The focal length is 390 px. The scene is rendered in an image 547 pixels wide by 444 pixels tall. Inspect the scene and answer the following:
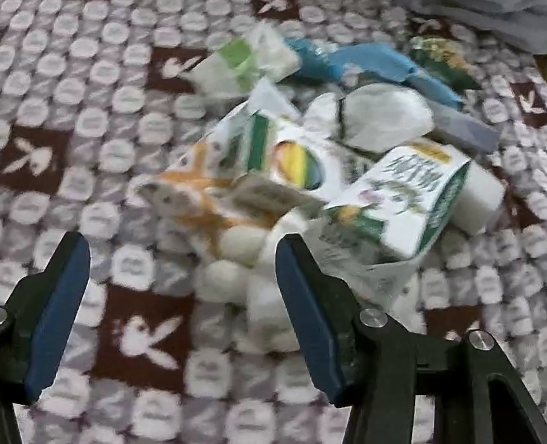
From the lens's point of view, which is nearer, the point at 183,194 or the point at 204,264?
the point at 183,194

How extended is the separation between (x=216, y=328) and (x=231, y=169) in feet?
0.300

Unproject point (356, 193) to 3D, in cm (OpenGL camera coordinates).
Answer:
(3.9, 1.2, -17.9)

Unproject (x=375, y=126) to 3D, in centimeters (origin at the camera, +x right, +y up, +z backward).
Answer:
(6.5, 5.6, -23.3)

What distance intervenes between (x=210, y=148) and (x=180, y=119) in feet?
0.237

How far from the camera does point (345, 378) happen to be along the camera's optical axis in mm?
75

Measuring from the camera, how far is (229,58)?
0.905ft

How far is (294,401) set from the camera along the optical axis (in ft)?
0.651

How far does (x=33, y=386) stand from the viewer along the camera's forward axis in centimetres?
6.3

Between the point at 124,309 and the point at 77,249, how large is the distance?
0.113 metres

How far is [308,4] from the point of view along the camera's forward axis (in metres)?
0.370

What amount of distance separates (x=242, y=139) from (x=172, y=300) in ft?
0.341

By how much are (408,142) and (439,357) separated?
0.550 feet

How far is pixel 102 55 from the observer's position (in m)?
0.290

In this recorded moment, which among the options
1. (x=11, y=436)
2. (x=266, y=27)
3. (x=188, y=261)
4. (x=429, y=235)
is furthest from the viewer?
(x=266, y=27)

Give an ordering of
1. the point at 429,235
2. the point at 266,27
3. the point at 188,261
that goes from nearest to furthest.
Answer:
the point at 429,235 → the point at 188,261 → the point at 266,27

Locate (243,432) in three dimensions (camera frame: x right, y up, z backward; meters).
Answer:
(-0.009, -0.111, -0.185)

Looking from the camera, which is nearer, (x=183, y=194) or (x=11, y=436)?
(x=11, y=436)

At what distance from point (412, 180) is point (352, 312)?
0.401 feet

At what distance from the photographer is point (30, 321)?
2.83 inches

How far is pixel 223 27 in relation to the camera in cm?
33.7

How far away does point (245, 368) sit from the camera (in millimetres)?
204

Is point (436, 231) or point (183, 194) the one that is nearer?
point (436, 231)
